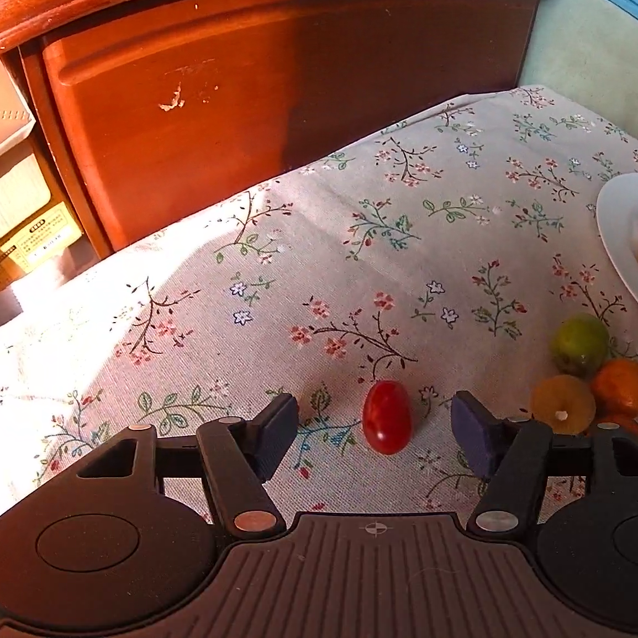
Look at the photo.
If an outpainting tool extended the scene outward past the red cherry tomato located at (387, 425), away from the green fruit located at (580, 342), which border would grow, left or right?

Left

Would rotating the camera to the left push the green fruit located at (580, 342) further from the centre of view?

Yes

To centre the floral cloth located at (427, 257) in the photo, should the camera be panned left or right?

Right

